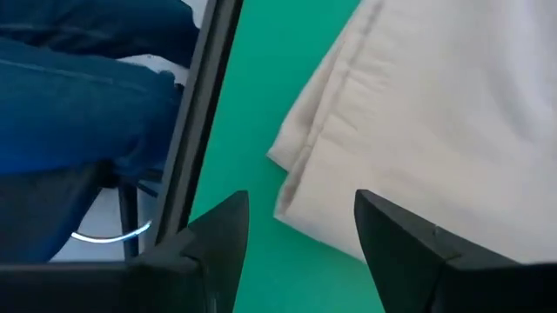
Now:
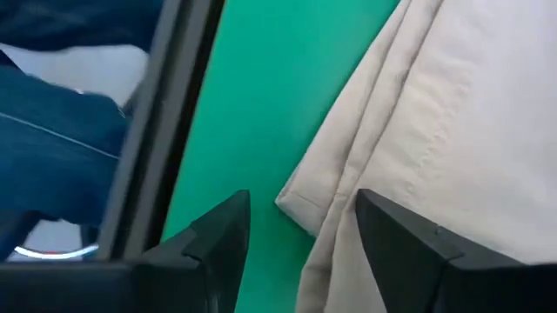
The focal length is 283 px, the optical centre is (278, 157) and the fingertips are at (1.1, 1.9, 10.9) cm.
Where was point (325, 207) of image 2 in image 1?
[296, 154]
